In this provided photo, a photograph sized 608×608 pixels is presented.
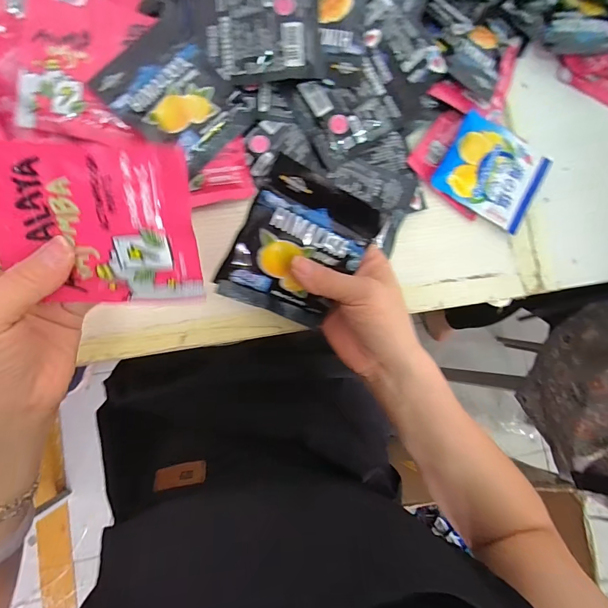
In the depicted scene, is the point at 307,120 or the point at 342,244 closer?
the point at 342,244

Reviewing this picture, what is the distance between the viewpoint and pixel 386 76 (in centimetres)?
32.8

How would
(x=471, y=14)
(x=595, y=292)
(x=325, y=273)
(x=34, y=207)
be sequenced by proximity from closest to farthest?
1. (x=34, y=207)
2. (x=325, y=273)
3. (x=471, y=14)
4. (x=595, y=292)

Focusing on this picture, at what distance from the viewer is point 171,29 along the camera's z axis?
302mm

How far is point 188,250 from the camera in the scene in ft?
0.655

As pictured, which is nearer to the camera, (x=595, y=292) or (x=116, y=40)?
(x=116, y=40)

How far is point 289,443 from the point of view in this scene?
36.7 cm

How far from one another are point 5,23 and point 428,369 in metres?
0.429

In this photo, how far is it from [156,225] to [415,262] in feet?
0.802

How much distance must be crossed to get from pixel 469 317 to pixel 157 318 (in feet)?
2.628

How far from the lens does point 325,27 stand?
31.1 centimetres

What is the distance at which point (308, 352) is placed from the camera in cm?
38.0

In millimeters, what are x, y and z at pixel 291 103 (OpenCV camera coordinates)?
(-11, -180, 324)

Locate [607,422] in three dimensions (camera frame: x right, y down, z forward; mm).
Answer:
(448, 174, 531)

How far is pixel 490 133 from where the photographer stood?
35.3cm

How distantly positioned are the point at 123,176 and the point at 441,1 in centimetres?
36.0

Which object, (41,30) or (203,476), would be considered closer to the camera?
(41,30)

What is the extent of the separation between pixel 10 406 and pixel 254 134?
0.271 m

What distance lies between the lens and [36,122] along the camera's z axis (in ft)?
0.927

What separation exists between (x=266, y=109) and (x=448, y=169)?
18.1 centimetres

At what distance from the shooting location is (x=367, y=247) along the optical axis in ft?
0.883

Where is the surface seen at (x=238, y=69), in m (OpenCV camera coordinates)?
(-0.055, -0.199, 0.305)

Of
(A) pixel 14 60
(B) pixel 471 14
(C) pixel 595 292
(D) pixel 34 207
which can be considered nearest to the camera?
(D) pixel 34 207
